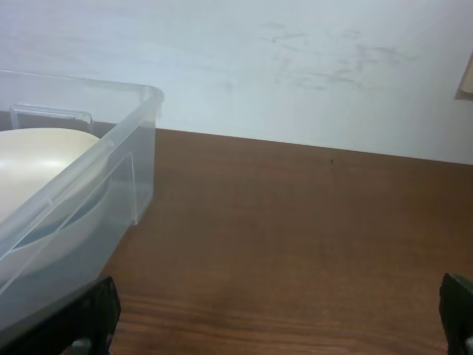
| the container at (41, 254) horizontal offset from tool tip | 6 in to the left |
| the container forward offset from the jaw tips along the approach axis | 4 in |
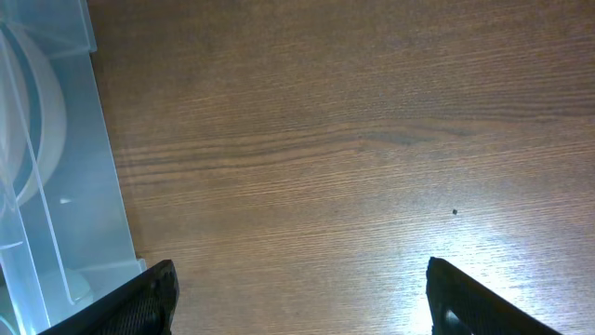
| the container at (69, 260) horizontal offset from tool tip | 9 in to the left |
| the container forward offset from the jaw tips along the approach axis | 6 in |
